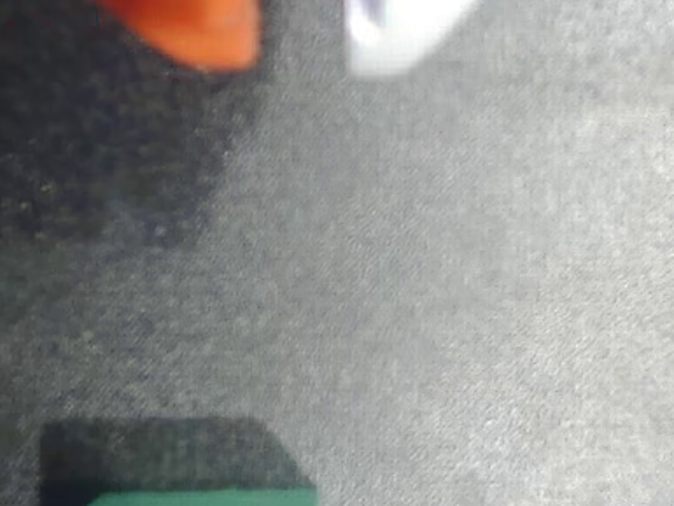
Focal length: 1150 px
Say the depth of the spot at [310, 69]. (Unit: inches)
6.4
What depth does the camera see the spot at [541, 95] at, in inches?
6.6
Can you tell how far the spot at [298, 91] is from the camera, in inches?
6.4
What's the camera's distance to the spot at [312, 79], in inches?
6.4
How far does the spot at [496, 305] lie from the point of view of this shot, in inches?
6.5
